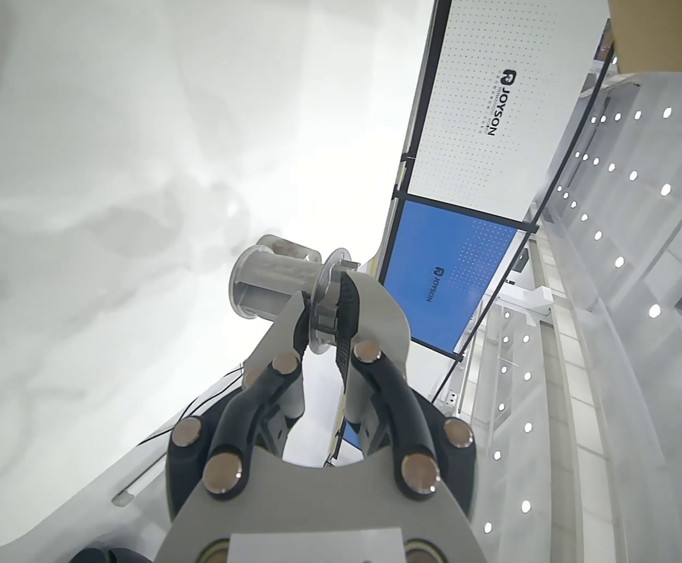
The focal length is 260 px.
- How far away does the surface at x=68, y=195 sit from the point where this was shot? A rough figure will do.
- It's roughly 11 centimeters from the lens.
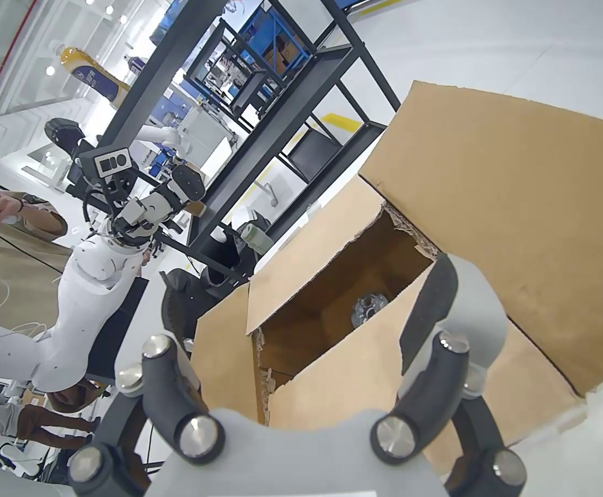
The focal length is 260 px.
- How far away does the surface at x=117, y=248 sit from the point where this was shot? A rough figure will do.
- It's roughly 45 centimeters from the lens.
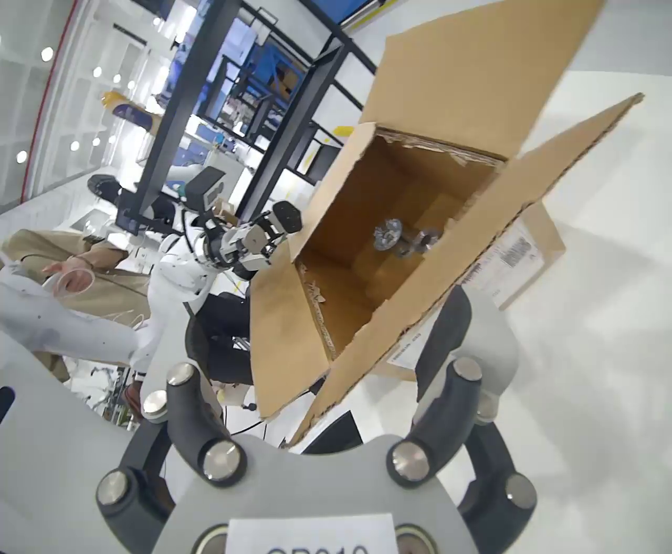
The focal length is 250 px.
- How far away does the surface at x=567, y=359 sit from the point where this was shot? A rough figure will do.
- It's roughly 23 centimeters from the lens.
